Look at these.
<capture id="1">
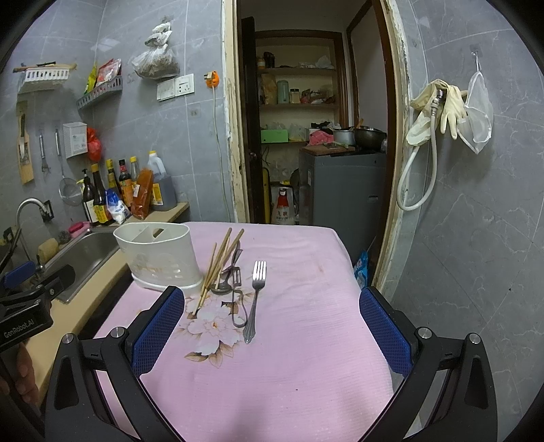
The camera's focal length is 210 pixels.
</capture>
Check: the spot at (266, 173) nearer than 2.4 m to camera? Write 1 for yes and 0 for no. 1
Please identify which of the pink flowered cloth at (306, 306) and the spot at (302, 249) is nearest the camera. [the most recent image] Closer: the pink flowered cloth at (306, 306)
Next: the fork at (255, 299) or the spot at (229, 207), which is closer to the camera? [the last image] The fork at (255, 299) is closer to the camera.
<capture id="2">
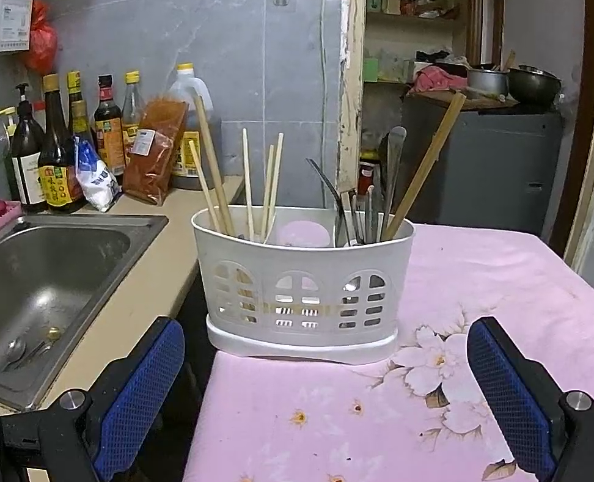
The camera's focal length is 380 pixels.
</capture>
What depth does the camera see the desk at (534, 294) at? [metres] I'd estimate 0.399 m.
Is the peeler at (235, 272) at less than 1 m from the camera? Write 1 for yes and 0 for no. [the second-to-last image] 1
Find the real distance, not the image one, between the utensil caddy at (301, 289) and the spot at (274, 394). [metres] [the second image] It comes to 0.095 m.
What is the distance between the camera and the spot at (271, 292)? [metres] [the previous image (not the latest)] Roughly 0.368 m from the viewpoint.
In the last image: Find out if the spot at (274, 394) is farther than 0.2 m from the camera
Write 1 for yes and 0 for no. 1
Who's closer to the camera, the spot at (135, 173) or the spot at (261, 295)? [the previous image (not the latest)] The spot at (261, 295) is the nearer one.
